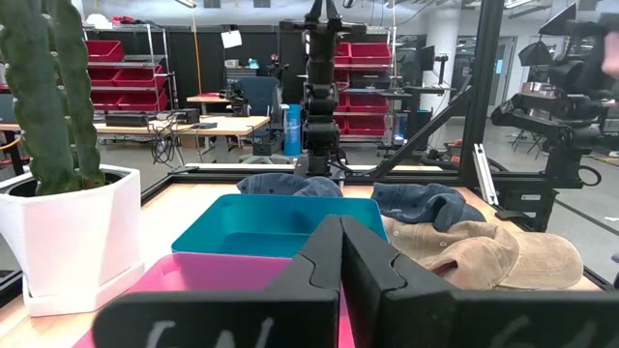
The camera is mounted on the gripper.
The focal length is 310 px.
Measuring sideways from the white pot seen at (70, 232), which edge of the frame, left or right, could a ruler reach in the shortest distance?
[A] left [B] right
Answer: [A]
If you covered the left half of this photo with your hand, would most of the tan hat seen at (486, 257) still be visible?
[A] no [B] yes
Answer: [B]
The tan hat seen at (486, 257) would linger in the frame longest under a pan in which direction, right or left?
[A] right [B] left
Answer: [A]
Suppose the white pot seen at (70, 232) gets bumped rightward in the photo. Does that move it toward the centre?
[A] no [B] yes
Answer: [B]
